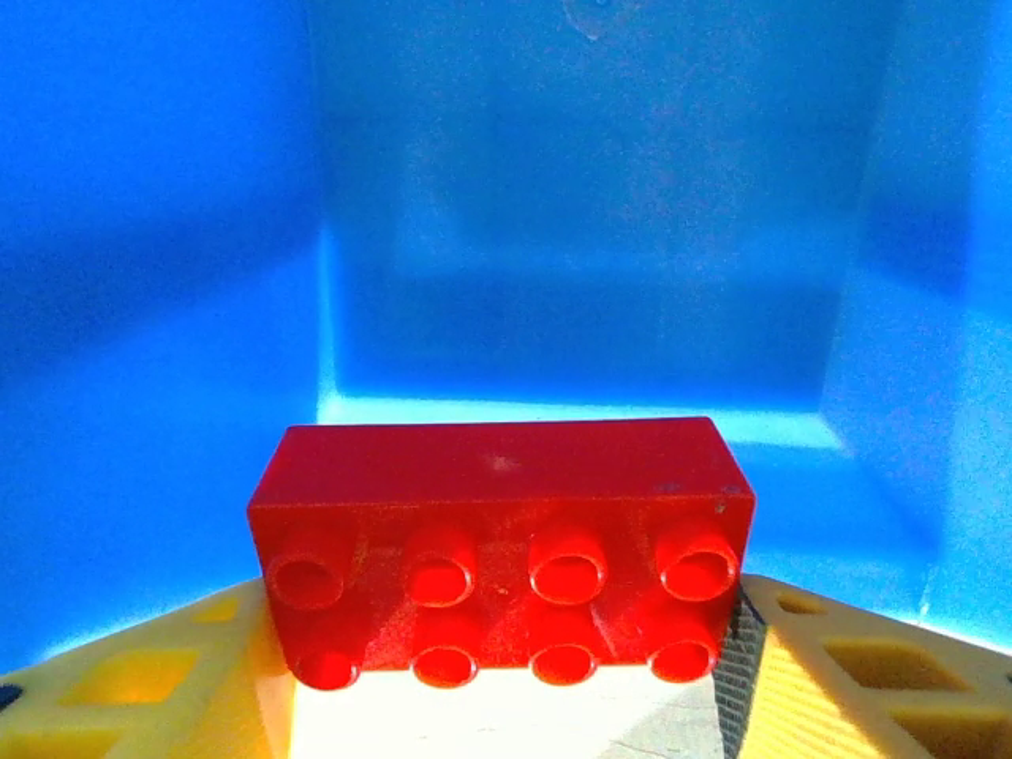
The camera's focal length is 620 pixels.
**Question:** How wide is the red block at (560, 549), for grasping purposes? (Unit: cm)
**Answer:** 3.4

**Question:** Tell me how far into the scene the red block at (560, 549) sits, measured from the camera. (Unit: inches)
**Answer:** 3.0

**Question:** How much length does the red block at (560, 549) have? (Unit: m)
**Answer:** 0.063

